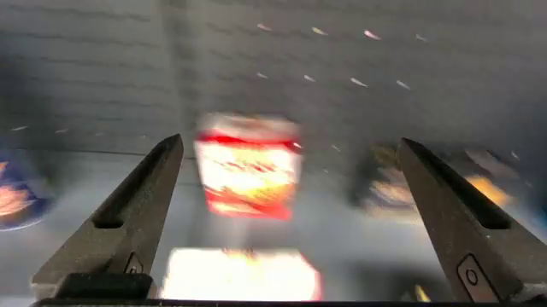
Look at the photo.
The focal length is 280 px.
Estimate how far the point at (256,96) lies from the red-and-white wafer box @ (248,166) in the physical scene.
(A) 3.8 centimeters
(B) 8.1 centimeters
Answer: (B)
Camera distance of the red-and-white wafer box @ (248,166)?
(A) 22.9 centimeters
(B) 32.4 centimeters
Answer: (B)
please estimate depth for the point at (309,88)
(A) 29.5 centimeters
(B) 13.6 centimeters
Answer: (A)
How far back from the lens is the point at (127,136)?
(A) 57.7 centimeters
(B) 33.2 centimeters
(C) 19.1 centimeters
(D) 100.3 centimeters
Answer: (B)
